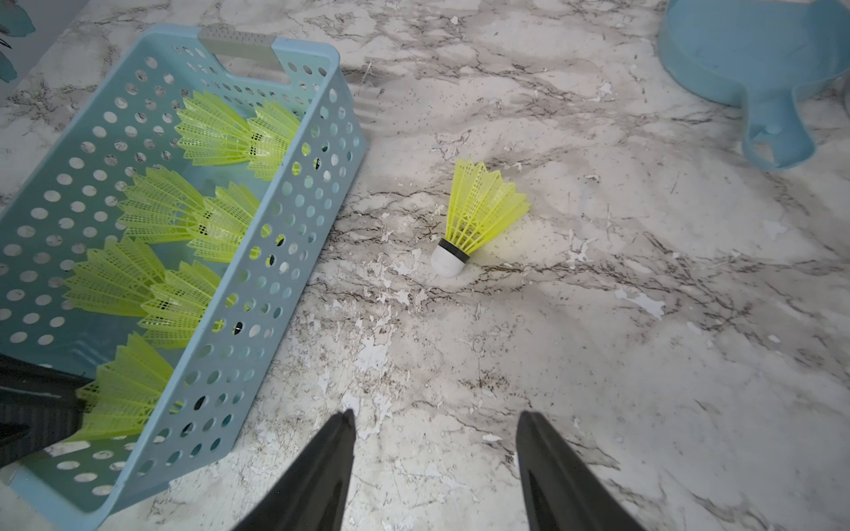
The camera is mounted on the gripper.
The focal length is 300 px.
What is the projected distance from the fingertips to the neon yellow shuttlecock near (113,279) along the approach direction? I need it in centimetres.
13.5cm
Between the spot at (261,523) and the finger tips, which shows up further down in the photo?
the spot at (261,523)
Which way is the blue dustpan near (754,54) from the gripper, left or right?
right
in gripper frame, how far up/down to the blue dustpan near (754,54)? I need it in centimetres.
up: 12.5cm
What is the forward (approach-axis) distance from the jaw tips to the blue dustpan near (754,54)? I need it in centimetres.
24.8cm
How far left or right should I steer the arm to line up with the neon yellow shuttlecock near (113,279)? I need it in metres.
left: 0.244m
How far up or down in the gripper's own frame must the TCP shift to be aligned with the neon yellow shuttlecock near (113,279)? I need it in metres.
down: 0.025m
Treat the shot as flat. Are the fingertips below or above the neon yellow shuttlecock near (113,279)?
below
